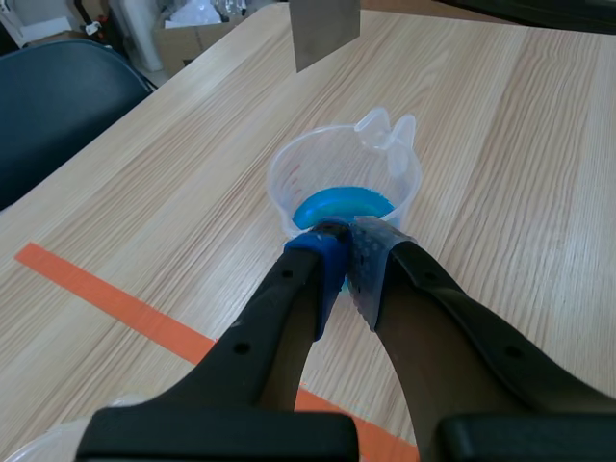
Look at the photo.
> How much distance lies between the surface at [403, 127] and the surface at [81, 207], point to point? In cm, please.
Roughly 31.0 centimetres.
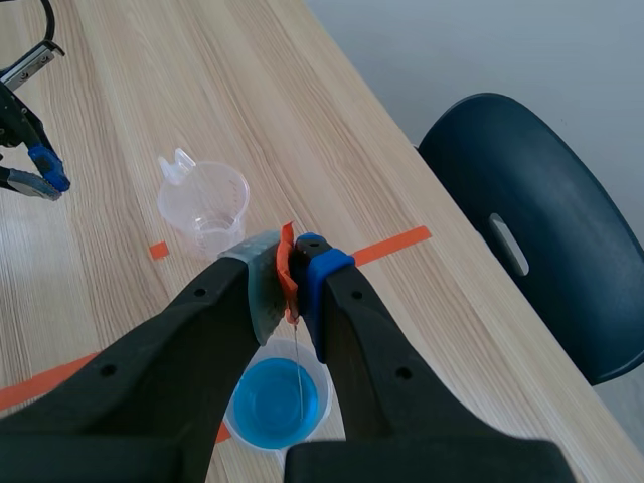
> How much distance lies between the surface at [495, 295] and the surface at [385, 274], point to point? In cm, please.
Roughly 14.2 centimetres.
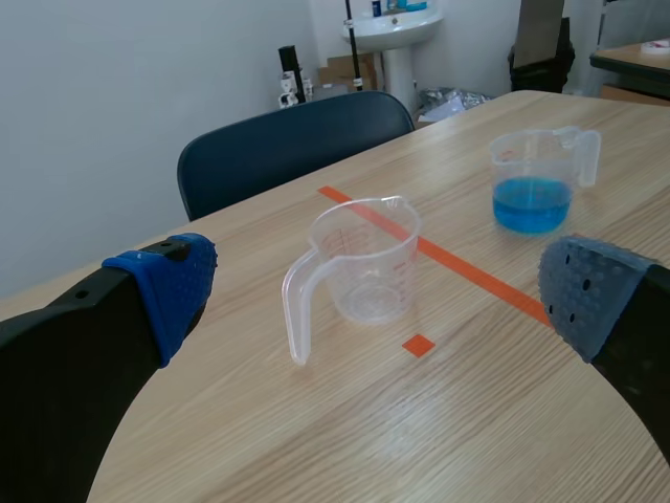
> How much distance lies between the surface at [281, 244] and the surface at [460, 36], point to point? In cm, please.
Roughly 243.3 centimetres.
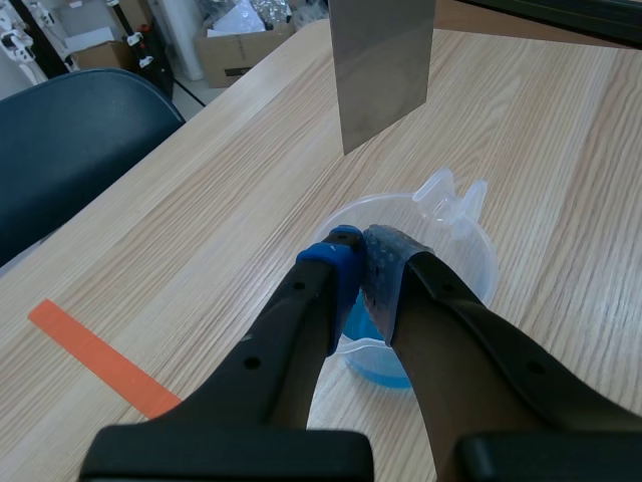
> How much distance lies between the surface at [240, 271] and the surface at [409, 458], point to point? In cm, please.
Roughly 17.9 centimetres.
